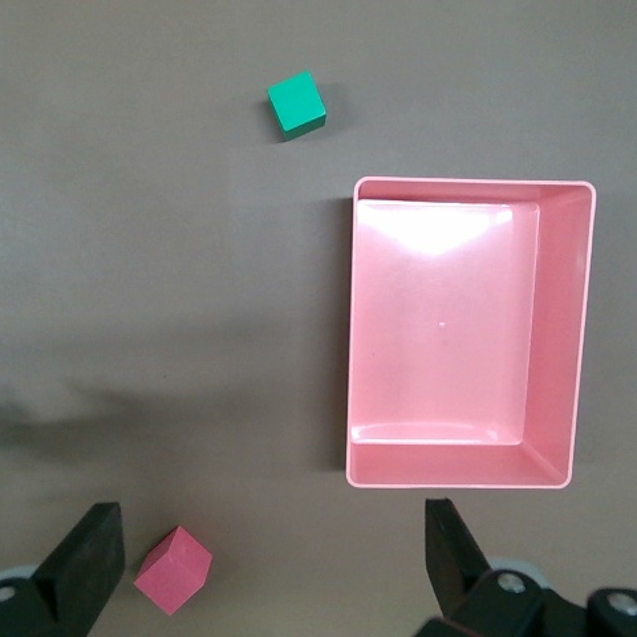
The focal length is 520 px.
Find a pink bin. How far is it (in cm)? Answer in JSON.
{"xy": [471, 266], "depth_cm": 61.4}
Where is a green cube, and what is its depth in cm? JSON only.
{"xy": [295, 98], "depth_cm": 54.4}
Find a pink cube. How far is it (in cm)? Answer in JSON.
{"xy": [174, 571], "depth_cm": 60.1}
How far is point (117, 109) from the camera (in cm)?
58.9
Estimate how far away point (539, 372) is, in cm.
60.8
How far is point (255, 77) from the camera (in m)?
0.585
